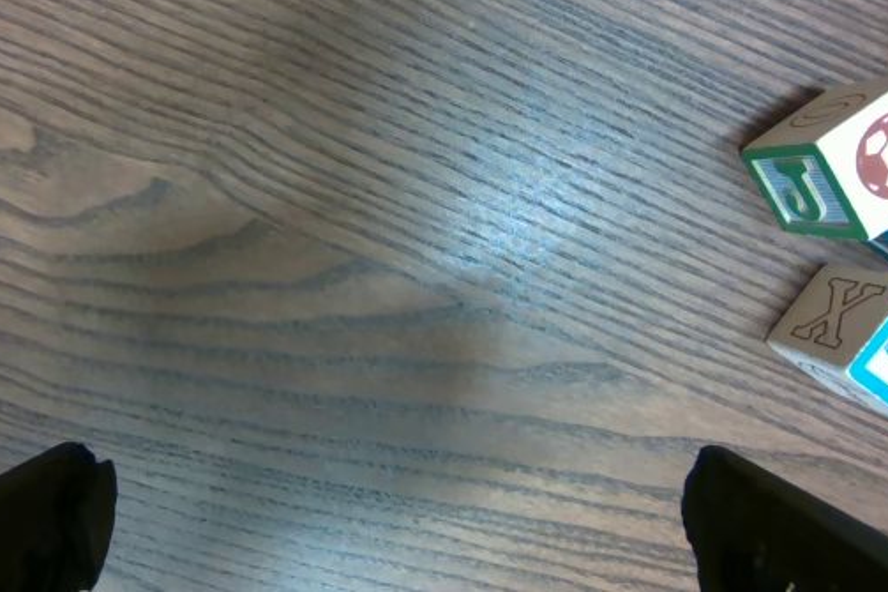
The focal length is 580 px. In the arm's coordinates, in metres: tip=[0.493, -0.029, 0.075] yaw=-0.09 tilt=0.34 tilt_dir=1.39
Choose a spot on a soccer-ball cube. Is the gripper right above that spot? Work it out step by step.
Soccer-ball cube: at (844, 165)
Where the gripper would land: (365, 355)
Error right in the picture ≈ 0.116 m
Error up in the picture ≈ 0.057 m
Picture right, in the arm's axes = (cos(yaw), sin(yaw)) = (cos(-0.09), sin(-0.09)) = (0.996, -0.090)
Picture up, in the arm's axes = (-sin(yaw), cos(yaw)) = (0.090, 0.996)
Move = error right × picture right + error up × picture up = 0.116 × (0.996, -0.090) + 0.057 × (0.090, 0.996) = (0.121, 0.046) m
Target = tip + move = (0.493, -0.029) + (0.121, 0.046) = (0.614, 0.017) m
Distance to move = √(0.121² + 0.046²) = 0.129 m
Lined up (within 0.02 m)? 0.129 ≥ 0.02, so no
